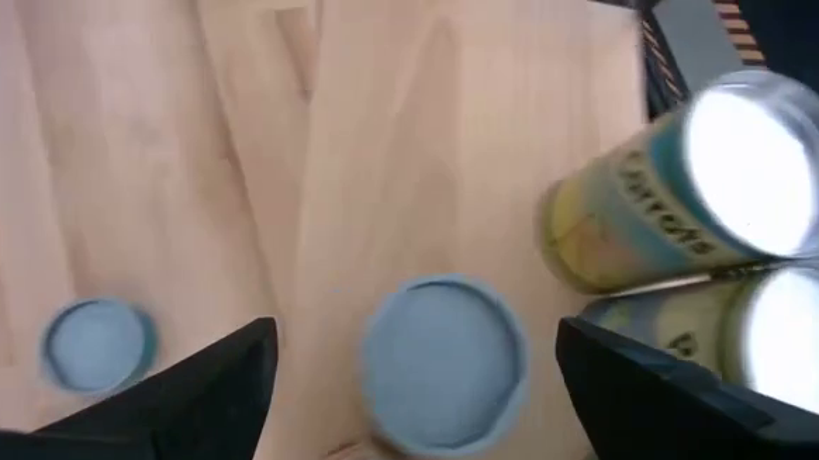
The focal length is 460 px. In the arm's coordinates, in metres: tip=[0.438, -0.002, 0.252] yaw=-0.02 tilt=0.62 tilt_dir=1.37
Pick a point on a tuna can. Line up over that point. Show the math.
Tuna can: pixel (747, 325)
Spot straight below the gripper: (388, 347)
Offset right in the picture ≈ 0.111 m
Offset up in the picture ≈ 0.006 m
Picture right, in the arm's axes = (cos(yaw), sin(yaw)) = (cos(-0.02), sin(-0.02)) = (1.000, -0.020)
Picture up, in the arm's axes = (-sin(yaw), cos(yaw)) = (0.020, 1.000)
Move = offset right × picture right + offset up × picture up = 0.111 × (1.000, -0.020) + 0.006 × (0.020, 1.000) = (0.111, 0.004) m
New position = tip + move = (0.438, -0.002) + (0.111, 0.004) = (0.549, 0.002) m
Length of the move = √(0.111² + 0.004²) = 0.111 m
Lined up to begin with (within 0.02 m)? 0.111 ≥ 0.02, so no
